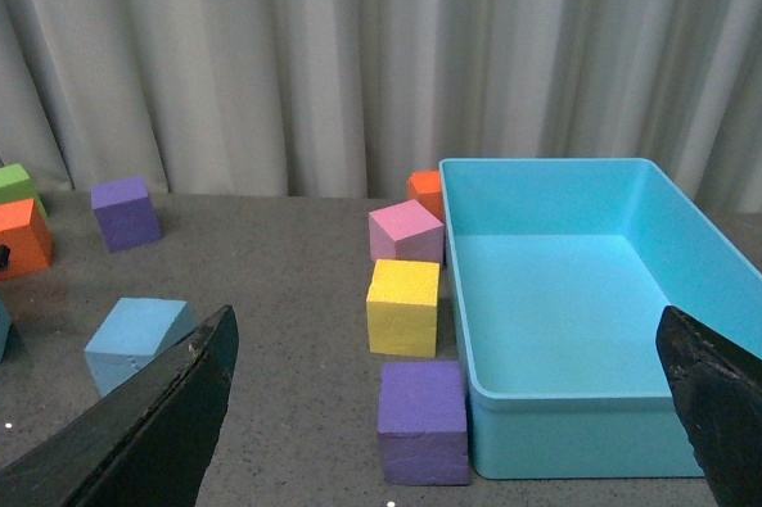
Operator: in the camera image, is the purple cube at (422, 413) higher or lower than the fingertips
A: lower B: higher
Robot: A: lower
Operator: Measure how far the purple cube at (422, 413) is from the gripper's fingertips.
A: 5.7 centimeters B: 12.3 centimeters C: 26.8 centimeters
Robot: C: 26.8 centimeters
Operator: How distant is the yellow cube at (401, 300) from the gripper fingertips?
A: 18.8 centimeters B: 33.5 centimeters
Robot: B: 33.5 centimeters
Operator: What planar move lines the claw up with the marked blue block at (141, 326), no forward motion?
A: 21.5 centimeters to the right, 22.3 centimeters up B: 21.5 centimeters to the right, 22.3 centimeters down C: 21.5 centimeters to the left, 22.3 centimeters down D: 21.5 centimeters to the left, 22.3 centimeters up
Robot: C: 21.5 centimeters to the left, 22.3 centimeters down
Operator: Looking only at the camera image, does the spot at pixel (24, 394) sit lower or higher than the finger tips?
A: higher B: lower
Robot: B: lower
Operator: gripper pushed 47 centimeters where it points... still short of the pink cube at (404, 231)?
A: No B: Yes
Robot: A: No
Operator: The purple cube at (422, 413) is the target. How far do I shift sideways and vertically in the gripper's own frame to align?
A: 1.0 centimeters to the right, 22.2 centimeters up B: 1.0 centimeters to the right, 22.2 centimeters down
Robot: B: 1.0 centimeters to the right, 22.2 centimeters down
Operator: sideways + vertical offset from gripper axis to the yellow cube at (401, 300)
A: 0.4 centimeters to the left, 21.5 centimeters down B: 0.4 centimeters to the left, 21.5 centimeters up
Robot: A: 0.4 centimeters to the left, 21.5 centimeters down
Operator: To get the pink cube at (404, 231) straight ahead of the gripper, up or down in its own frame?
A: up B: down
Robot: B: down
